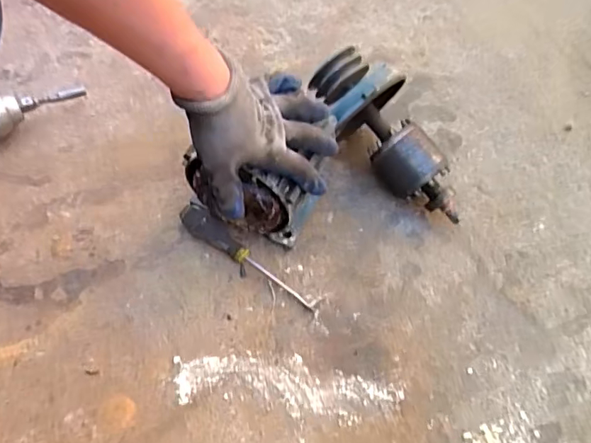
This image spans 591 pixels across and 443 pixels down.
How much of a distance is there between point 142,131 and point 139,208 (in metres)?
0.125

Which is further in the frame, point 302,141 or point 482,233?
point 482,233

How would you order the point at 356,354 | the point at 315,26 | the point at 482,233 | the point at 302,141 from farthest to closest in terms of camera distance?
the point at 315,26
the point at 482,233
the point at 356,354
the point at 302,141

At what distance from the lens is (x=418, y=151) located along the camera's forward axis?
0.566 metres

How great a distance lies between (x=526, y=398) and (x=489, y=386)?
3.8cm

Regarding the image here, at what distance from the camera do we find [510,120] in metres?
0.679

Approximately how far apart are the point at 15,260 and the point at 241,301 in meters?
0.262

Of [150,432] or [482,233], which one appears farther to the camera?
[482,233]

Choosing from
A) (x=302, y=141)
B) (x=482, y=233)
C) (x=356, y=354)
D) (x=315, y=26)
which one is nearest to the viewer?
(x=302, y=141)

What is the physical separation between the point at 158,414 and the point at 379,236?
318 mm

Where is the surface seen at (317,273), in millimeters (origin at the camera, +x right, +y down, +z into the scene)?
(26, 61, 581)

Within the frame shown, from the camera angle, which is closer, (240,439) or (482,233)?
(240,439)

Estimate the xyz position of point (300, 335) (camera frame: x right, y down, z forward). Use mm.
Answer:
(6, 126, 548)

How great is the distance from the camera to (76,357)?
522 millimetres

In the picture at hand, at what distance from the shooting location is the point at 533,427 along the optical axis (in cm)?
50.2

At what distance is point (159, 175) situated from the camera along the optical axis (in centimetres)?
64.2

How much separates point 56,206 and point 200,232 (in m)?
0.186

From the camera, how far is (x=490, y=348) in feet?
1.761

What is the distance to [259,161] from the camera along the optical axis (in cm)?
45.8

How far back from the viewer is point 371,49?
0.755m

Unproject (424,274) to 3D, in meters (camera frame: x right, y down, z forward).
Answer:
(0.152, 0.063, 0.579)

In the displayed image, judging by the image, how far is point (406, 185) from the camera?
577 mm

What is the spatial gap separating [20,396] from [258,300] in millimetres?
258
